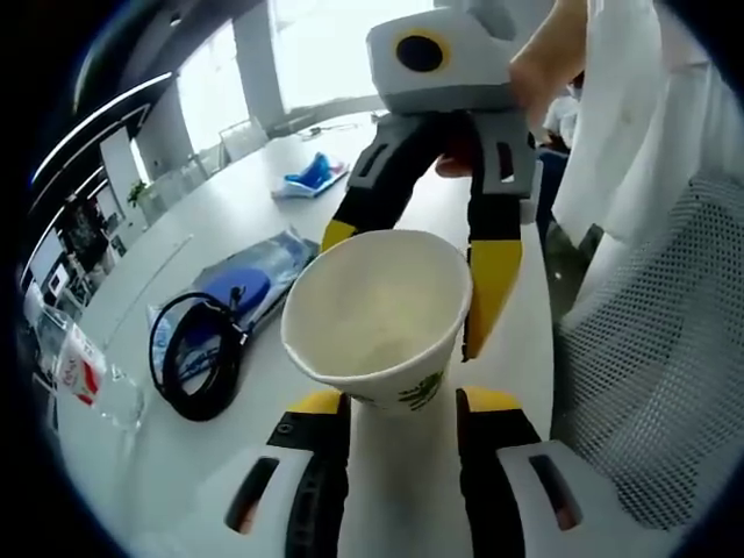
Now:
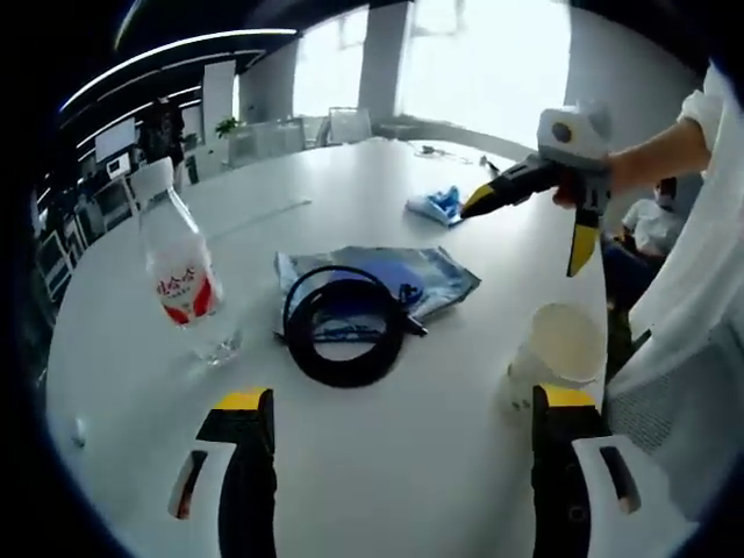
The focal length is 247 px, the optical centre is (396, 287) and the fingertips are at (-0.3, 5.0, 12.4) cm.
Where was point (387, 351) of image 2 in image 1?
[229, 368]
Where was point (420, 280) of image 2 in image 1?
[263, 274]
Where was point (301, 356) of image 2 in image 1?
[175, 400]
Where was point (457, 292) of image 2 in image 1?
[296, 270]
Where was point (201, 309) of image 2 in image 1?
[94, 387]
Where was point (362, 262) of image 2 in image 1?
[212, 280]
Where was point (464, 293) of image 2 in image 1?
[303, 268]
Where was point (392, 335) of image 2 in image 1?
[226, 350]
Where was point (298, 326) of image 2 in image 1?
[169, 370]
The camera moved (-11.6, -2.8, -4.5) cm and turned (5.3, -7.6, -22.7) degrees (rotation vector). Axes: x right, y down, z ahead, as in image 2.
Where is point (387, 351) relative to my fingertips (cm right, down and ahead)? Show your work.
Same point in image 1: (229, 368)
Lens distortion: too large to triangulate
Depth by eye ≈ 20.2 cm
Right of the camera ≈ -0.7 cm
Down from the camera ≈ 5.4 cm
From the fingertips = (right, down, depth) - fingertips = (-0.7, 5.4, 20.2) - (-0.3, 5.0, 12.4) = (-0.4, 0.4, 7.8) cm
Between the fingers? no
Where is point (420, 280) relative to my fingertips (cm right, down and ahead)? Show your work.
Same point in image 1: (263, 274)
Lens distortion: too large to triangulate
Depth by eye ≈ 28.1 cm
Right of the camera = (x - centre x) * depth / focal length = (420 - 396) * 28.1 / 247 = 2.7 cm
Down from the camera = (y - centre y) * depth / focal length = (280 - 287) * 28.1 / 247 = -0.8 cm
From the fingertips = (right, down, depth) - fingertips = (2.7, -0.8, 28.1) - (-0.3, 5.0, 12.4) = (3.0, -5.8, 15.7) cm
Between the fingers? no
